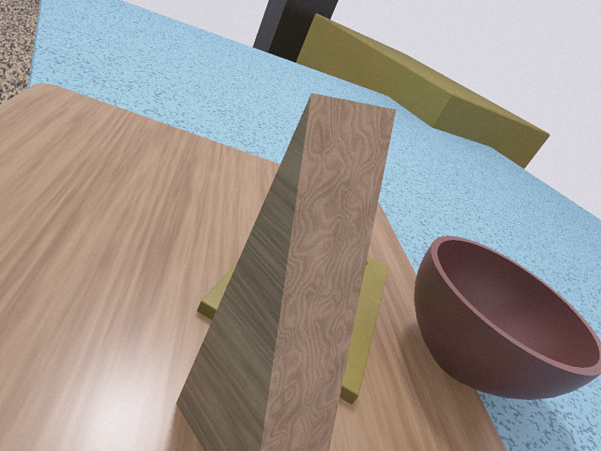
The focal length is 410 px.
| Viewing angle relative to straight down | 62 degrees |
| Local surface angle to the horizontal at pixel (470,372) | 59 degrees |
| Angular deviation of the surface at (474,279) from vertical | 20 degrees |
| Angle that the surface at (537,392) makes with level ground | 72 degrees |
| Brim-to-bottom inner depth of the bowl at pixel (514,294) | 64 millimetres |
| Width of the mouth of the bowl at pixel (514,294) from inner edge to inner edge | 113 millimetres |
